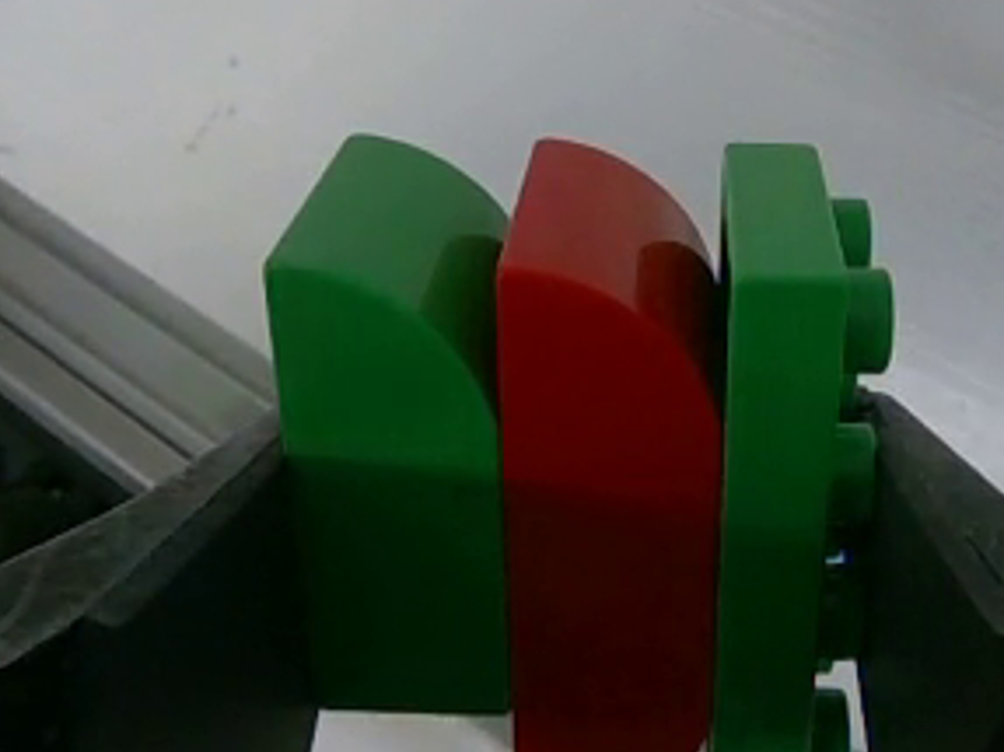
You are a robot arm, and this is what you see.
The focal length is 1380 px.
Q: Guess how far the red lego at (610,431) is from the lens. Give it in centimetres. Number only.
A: 11.7
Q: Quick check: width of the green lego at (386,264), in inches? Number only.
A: 0.7
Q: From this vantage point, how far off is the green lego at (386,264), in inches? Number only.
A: 4.6
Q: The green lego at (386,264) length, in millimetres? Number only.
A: 55
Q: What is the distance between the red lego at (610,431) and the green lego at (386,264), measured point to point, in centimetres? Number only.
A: 2.4
